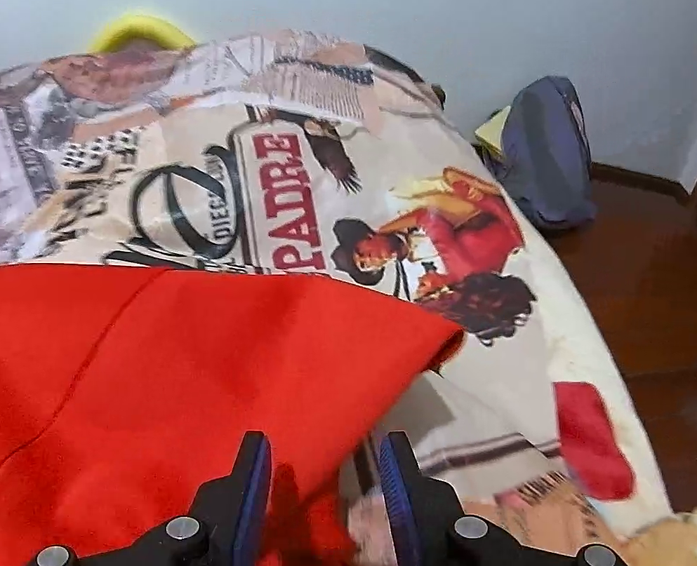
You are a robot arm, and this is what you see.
From this vantage point, how far off is the point at (541,242)? Answer in mm. A rough figure will do. Just the number.
374
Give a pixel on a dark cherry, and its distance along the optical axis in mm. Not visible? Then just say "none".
none
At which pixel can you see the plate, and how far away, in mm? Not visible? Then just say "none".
none
Locate a wooden floor and estimate the distance from the camera (mm). Not visible? Then just say "none".
(662,282), 1157 millimeters
Tell me the distance from the camera to the point at (352,278). Answer in mm. A rough figure will do. Just the number.
316
